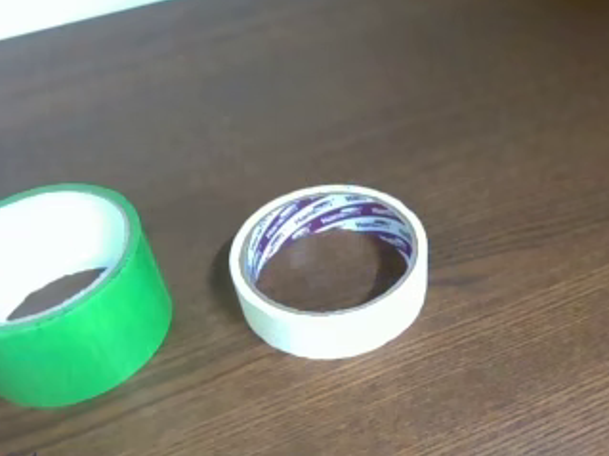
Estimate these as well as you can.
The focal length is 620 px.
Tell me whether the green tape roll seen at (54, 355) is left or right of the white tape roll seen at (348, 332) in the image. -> left
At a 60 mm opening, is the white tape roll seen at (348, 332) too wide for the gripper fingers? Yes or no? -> yes
